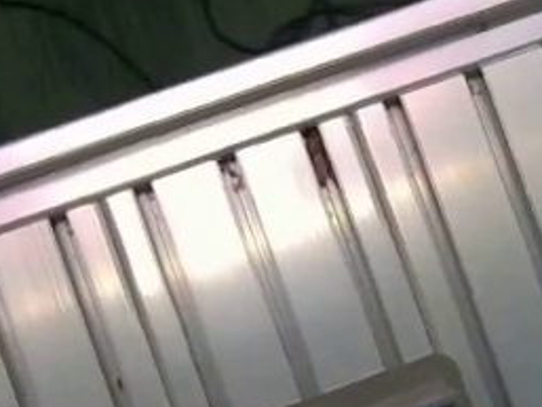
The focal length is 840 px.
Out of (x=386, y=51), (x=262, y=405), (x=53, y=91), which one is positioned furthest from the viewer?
(x=53, y=91)

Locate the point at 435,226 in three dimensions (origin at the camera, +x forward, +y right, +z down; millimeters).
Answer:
(385, 76, 11)

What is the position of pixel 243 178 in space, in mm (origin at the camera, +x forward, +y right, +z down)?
(390, -12, -11)

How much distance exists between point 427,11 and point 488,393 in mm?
178

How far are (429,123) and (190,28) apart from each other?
93.0 cm

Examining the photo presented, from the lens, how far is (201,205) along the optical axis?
385 millimetres

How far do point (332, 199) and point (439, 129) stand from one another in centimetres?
5.9

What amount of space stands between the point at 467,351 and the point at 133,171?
171mm

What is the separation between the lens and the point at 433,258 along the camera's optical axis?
14.91 inches

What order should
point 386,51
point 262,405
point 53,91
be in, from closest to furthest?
point 262,405 → point 386,51 → point 53,91

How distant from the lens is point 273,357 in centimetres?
37.3

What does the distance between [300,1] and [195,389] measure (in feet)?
3.23

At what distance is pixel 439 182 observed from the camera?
0.38 meters

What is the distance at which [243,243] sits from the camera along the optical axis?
0.38m

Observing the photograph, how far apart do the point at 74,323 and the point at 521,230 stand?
0.21m

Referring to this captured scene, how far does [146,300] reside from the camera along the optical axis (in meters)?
0.38

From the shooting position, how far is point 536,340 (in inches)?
14.64

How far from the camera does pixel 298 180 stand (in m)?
0.39

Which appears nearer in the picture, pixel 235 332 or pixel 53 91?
pixel 235 332

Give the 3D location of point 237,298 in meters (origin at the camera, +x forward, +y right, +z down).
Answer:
(0.378, -0.015, 0.043)

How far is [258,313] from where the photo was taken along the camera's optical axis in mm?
376

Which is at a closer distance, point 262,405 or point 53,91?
point 262,405

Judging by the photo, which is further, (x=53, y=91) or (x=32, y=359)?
(x=53, y=91)
